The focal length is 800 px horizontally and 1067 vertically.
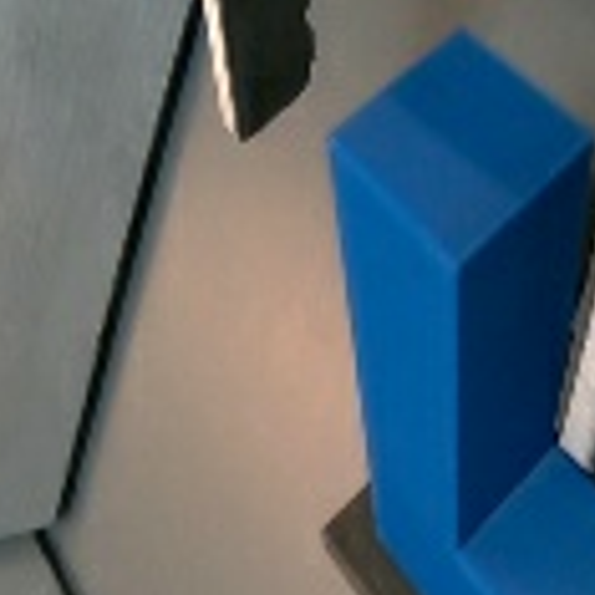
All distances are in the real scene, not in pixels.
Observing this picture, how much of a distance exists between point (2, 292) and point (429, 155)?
0.830 ft

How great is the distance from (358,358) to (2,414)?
0.238 meters

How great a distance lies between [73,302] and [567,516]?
0.229 m

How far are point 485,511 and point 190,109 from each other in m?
0.188

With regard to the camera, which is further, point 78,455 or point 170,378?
point 78,455

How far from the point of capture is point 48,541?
387 mm

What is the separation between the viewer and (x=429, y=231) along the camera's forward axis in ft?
0.377

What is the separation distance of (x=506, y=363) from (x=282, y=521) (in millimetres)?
152

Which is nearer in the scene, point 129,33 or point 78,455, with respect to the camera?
point 129,33

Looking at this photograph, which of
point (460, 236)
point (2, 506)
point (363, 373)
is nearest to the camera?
point (460, 236)

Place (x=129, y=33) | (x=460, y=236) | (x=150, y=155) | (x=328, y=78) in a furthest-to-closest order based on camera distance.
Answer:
(x=150, y=155) → (x=129, y=33) → (x=328, y=78) → (x=460, y=236)

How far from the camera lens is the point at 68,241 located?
1.066 feet

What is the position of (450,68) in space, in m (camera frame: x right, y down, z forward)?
(0.026, -0.028, 0.133)

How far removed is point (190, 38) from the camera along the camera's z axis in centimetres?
30.7

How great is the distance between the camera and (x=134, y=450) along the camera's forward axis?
0.334 meters

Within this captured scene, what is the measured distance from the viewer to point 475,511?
0.510 feet

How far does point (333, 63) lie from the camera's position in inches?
10.12

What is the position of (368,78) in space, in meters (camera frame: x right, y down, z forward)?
(0.022, -0.050, 0.246)

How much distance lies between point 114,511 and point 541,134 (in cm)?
26.6

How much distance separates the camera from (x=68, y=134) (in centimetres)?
31.4

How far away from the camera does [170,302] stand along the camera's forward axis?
31.7cm

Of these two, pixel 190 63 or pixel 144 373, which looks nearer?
pixel 190 63

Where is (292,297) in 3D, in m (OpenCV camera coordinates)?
(-0.001, 0.000, 0.269)
